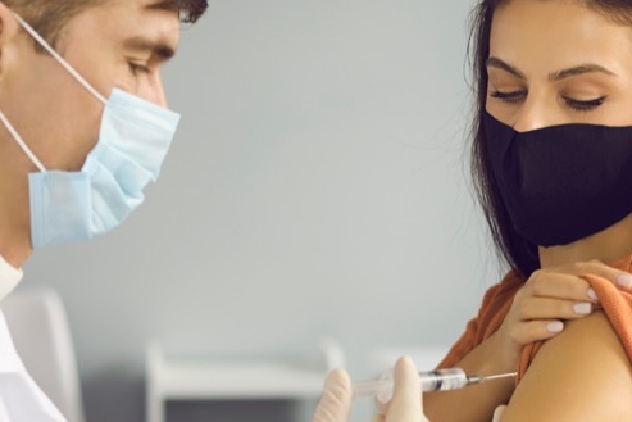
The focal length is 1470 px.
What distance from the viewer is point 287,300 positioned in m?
4.25

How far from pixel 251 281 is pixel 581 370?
307 centimetres

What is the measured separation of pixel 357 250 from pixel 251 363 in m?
0.45

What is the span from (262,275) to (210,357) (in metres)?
0.28

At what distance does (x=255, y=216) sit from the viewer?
4238 millimetres

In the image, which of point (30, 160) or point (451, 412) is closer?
point (30, 160)

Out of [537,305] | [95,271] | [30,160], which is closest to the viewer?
[30,160]

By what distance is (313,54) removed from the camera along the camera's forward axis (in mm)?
4250

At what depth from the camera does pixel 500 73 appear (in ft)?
4.57

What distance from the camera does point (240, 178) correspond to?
4230 millimetres

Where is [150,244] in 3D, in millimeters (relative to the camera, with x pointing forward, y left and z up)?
(4212, 471, -96)

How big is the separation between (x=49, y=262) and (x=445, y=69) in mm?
1259

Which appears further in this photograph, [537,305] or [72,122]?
[537,305]

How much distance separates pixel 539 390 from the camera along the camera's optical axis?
120 centimetres

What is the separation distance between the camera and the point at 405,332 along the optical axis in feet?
14.1

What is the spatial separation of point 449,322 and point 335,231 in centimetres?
43

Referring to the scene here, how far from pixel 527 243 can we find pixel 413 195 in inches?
106

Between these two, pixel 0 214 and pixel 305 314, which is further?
pixel 305 314

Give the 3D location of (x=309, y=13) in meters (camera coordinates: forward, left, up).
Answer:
(4.25, 0.02, 0.57)

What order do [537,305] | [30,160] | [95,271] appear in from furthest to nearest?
[95,271]
[537,305]
[30,160]

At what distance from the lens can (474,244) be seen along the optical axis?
14.0 ft

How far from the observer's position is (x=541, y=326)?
1269mm

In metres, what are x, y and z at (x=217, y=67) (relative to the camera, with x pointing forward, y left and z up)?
(4.21, 0.28, 0.41)
